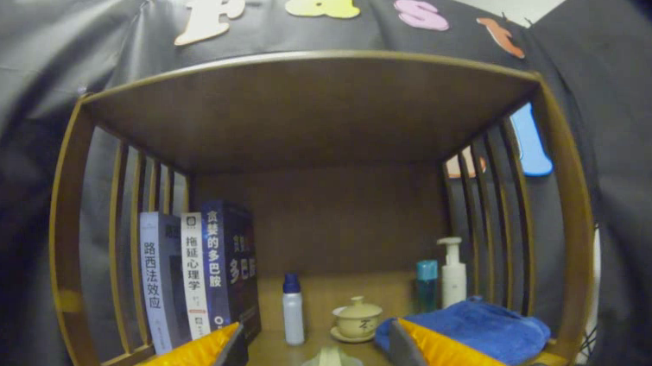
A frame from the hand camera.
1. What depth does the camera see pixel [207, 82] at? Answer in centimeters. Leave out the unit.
27.0
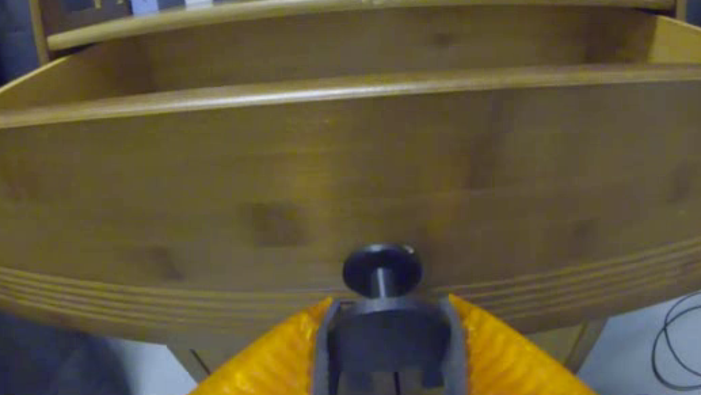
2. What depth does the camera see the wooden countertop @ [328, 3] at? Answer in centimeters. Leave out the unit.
29.0
